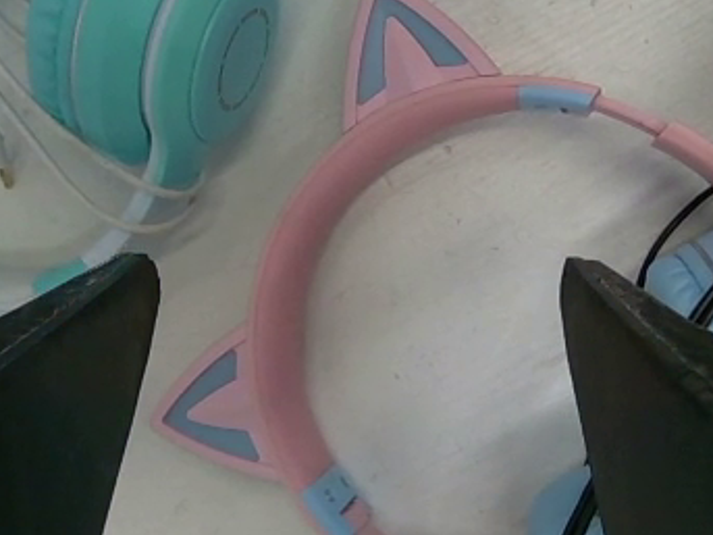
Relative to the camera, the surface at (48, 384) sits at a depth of 10.9 cm.
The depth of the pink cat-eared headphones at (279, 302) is 27.5 cm.
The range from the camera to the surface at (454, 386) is 29.0 cm.
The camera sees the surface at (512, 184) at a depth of 28.1 cm.
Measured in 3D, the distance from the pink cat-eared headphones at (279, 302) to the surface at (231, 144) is 6.1 cm.
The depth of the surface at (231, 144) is 29.1 cm.
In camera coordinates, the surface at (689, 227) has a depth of 27.4 cm.
